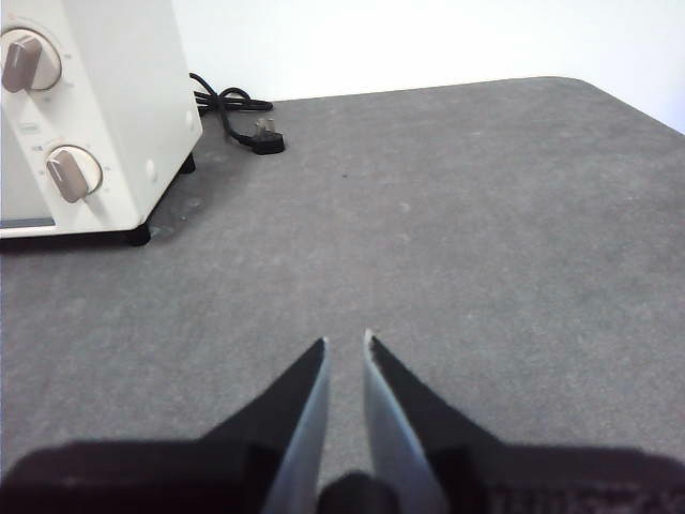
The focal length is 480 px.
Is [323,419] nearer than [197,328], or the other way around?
[323,419]

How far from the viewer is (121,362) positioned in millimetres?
289

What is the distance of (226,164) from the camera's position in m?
0.535

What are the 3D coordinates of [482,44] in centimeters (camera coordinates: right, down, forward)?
(19.4, -31.2, 71.8)

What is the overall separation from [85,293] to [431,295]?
0.247m

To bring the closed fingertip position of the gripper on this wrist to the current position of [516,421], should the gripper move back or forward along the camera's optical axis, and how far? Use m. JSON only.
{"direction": "forward", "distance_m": 0.110}

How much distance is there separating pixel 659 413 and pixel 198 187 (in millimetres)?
420

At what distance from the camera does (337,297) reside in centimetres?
33.1

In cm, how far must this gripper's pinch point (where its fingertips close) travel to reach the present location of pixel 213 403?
15.7

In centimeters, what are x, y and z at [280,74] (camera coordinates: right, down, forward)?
(-10.4, -26.7, 71.4)

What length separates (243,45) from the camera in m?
0.686

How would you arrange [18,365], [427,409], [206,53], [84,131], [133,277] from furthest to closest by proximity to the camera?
[206,53] > [133,277] > [84,131] > [18,365] > [427,409]

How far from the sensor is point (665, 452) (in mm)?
225

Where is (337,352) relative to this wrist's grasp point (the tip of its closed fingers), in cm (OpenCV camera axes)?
(-0.8, 3.2, 15.4)

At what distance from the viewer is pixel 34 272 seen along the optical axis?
0.374 m

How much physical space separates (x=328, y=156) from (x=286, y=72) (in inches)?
9.77

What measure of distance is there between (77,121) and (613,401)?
1.183ft

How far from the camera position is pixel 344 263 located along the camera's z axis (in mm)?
362

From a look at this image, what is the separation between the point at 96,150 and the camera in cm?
33.0

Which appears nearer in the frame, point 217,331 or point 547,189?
point 217,331

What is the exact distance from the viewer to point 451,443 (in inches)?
3.09

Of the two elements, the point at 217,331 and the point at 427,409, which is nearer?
the point at 427,409

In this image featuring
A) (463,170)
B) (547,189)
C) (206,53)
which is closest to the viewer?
(547,189)

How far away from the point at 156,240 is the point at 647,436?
1.192 feet

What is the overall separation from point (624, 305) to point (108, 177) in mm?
357

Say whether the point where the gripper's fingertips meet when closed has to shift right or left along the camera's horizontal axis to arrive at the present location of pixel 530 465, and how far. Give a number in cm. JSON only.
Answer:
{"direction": "right", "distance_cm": 2.0}

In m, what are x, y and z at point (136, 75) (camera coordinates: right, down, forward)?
(-0.166, -0.139, 0.374)
